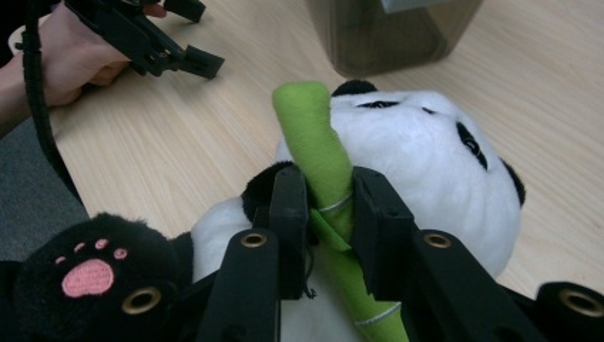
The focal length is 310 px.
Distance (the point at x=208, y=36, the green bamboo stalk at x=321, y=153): 12.1 inches
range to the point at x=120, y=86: 12.6 inches
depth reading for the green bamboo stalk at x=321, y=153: 3.9 inches
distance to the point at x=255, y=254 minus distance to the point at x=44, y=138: -8.6 inches
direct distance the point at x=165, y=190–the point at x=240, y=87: 4.8 inches
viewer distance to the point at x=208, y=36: 13.7 inches
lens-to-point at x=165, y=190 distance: 10.3 inches
